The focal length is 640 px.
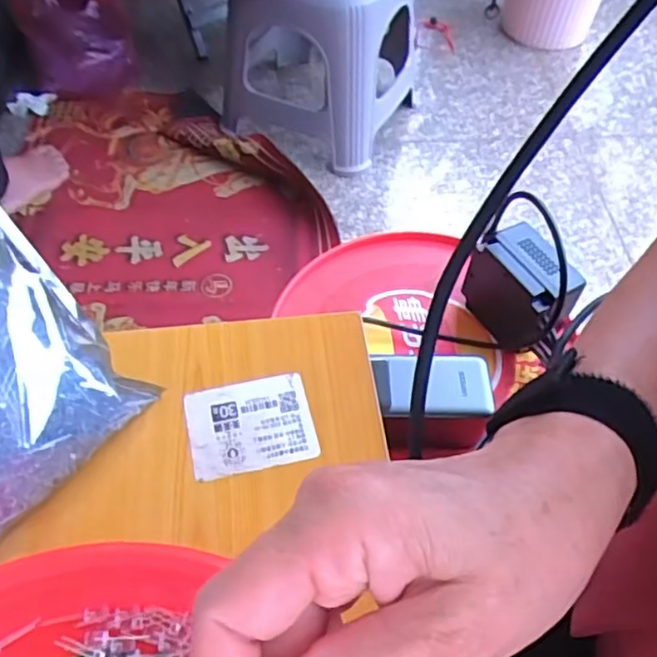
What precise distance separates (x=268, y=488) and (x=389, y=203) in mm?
928

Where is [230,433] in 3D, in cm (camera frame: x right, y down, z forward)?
(-4.7, 5.1, 30.4)

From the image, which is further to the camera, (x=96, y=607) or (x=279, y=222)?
(x=279, y=222)

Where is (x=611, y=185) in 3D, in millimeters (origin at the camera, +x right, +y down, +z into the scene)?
(546, -275, 1246)

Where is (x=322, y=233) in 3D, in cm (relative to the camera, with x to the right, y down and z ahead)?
(-1.1, -16.4, 112.2)

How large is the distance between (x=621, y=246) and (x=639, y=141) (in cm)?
31.5

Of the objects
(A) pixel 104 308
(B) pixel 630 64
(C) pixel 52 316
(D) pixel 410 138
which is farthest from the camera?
(B) pixel 630 64

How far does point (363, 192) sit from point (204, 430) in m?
0.930

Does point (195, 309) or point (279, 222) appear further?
point (279, 222)

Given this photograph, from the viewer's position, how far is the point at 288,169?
3.651ft

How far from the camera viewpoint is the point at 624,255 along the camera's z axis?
43.96 inches

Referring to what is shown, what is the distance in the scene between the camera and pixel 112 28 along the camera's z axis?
3.975 feet

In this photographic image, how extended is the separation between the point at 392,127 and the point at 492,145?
0.653 ft

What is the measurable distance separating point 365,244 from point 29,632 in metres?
0.432

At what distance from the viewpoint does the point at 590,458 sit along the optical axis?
19.2cm

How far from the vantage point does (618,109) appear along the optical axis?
1.386m

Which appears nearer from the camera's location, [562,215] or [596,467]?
[596,467]

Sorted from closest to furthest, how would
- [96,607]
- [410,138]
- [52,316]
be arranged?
[96,607]
[52,316]
[410,138]

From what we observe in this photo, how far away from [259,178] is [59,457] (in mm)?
953

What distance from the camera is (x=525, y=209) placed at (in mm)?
1146

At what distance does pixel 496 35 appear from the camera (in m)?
1.583

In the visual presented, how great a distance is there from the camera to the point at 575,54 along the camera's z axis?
1518 millimetres

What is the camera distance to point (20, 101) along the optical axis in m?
1.257
